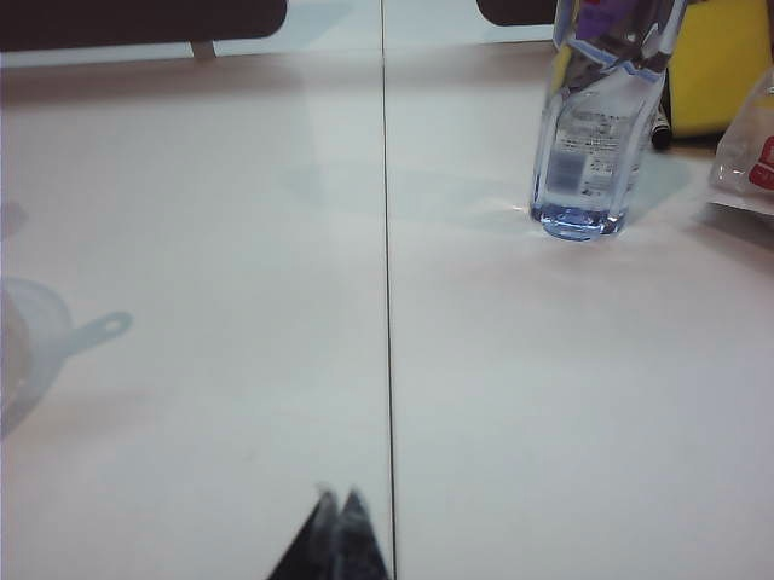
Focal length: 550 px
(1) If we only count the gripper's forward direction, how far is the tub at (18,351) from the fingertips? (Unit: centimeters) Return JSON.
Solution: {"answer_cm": 16.1}
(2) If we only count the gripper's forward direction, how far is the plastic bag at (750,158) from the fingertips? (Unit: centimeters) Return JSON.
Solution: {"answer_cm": 27.0}
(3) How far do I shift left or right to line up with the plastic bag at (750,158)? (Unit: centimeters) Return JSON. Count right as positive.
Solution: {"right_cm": 22.0}
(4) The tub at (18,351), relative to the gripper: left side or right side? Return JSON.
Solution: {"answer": "left"}
